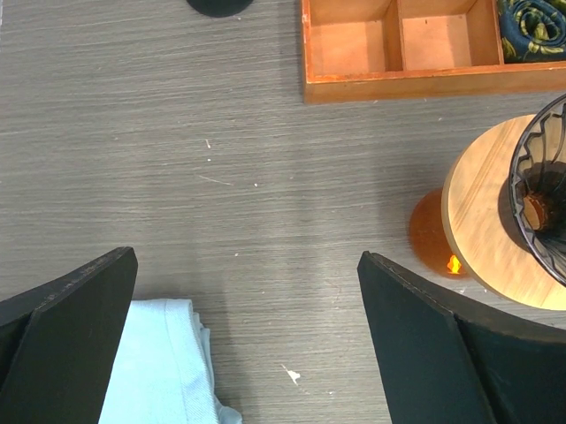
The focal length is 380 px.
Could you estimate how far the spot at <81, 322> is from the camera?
~9.8 centimeters
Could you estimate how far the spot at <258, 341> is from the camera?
~36.8 centimeters
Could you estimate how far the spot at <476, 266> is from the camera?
~23.8 centimeters
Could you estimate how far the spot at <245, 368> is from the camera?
~36.4 centimeters
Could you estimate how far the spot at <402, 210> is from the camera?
~38.4 centimeters
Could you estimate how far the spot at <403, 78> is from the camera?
~35.4 centimeters
